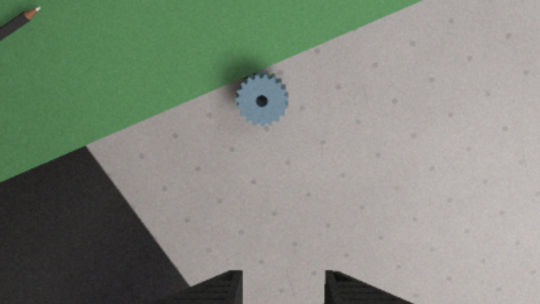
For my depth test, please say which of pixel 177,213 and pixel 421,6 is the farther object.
pixel 177,213
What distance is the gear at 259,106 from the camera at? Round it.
0.37 m
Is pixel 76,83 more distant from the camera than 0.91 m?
no
